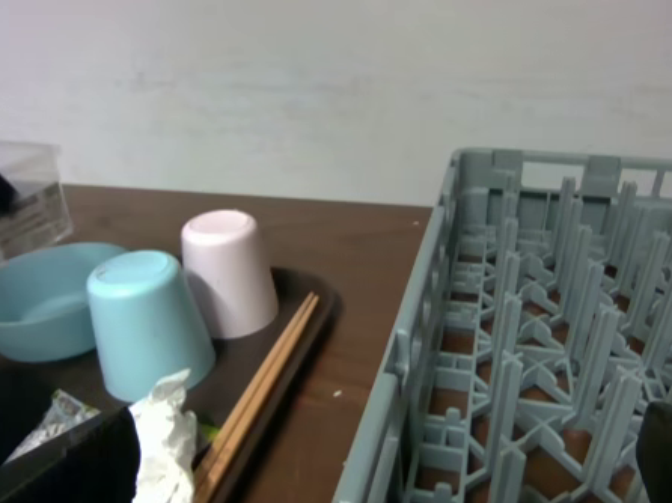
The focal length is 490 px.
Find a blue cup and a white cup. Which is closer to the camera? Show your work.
Blue cup: pixel (145, 315), depth ≈ 30.7 cm
White cup: pixel (225, 255), depth ≈ 35.9 cm
Compare the depths: 30.7 < 35.9
Closer: blue cup
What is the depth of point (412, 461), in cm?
26.0
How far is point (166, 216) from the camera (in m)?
0.595
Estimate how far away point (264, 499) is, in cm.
26.8
